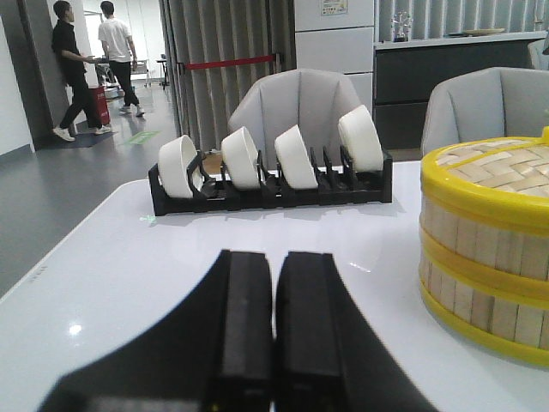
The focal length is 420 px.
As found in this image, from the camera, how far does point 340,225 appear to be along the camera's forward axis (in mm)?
638

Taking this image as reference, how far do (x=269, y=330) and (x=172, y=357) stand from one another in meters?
0.021

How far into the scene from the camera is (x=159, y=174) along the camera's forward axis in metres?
0.710

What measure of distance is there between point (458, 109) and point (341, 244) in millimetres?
671

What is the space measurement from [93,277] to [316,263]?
1.656 ft

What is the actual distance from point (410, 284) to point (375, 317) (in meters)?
0.076

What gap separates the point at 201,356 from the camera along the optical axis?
0.235 ft

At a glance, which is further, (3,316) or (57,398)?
(3,316)

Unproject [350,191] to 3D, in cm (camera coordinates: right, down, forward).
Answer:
(12.6, 0.8, 70.4)

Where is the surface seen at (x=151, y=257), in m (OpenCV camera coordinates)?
(-0.170, 0.097, 0.580)

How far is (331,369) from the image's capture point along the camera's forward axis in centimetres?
7.4

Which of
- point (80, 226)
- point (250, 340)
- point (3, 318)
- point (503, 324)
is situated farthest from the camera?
point (80, 226)

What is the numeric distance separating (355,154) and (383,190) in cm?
7.5

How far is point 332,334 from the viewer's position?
0.270 feet

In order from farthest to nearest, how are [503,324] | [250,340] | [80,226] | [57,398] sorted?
[80,226]
[503,324]
[250,340]
[57,398]

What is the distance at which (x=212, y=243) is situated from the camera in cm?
61.1

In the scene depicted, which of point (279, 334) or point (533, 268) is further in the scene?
point (533, 268)

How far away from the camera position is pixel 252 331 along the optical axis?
8.3cm

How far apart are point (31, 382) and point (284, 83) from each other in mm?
1372

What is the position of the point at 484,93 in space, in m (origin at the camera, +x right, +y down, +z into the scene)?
(0.534, -0.237, 1.084)

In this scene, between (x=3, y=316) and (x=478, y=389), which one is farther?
(x=3, y=316)

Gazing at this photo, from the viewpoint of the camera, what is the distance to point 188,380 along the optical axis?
2.59 inches

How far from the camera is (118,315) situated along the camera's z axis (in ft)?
1.509
